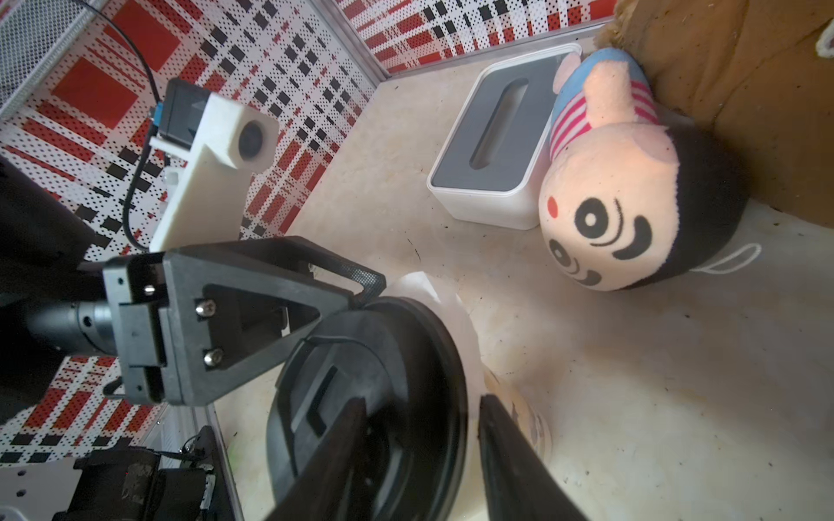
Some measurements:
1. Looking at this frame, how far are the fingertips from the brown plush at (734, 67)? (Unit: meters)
Close to 0.250 m.
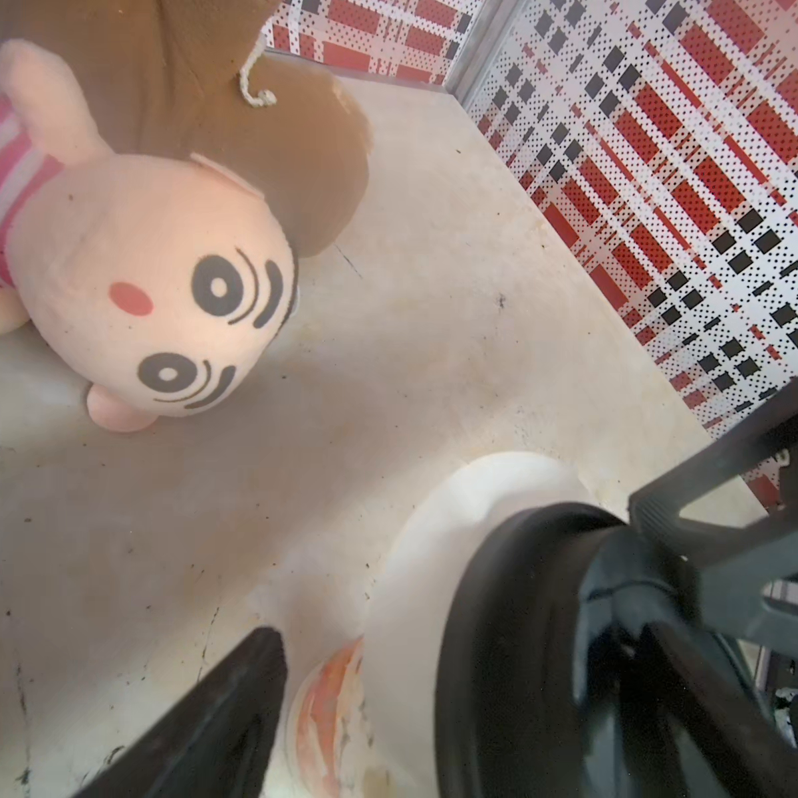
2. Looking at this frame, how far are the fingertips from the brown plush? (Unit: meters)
Close to 0.281 m.
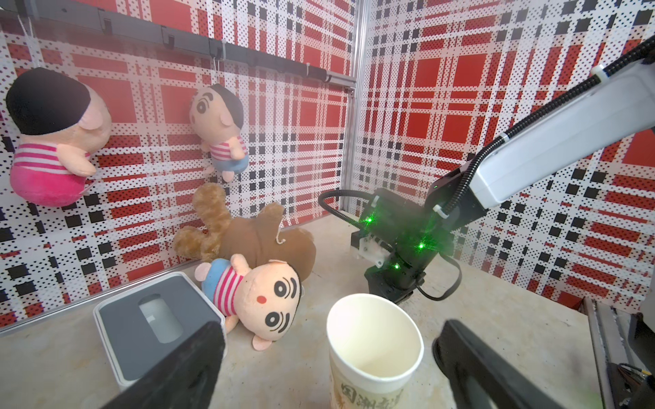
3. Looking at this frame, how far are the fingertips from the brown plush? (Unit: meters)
Close to 0.398 m.
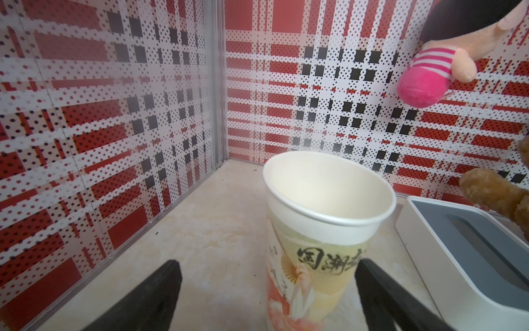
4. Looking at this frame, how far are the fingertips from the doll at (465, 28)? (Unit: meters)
Close to 0.427 m.
